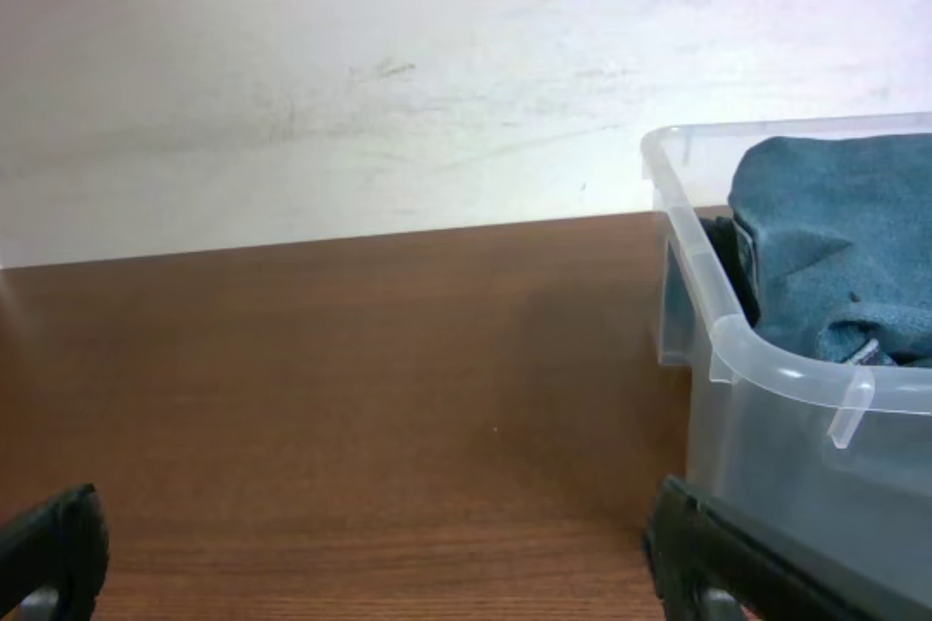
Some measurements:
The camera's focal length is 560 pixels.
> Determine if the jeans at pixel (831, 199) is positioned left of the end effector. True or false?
false
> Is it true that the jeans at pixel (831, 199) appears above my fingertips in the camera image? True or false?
true
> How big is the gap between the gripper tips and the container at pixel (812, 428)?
0.187 m
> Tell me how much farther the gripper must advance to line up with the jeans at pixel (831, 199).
0.197 m
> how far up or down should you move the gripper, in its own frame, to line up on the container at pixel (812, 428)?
0.053 m down
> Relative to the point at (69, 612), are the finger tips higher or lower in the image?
higher
